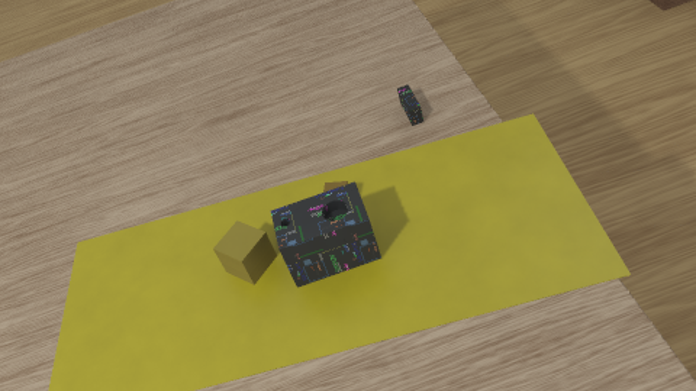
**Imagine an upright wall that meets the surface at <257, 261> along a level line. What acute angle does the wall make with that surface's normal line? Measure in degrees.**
approx. 90°

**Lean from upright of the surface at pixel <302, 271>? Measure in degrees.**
approx. 0°

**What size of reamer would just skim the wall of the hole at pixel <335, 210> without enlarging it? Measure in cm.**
approx. 3.3 centimeters

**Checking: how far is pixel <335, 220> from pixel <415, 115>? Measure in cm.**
approx. 26.2 centimeters

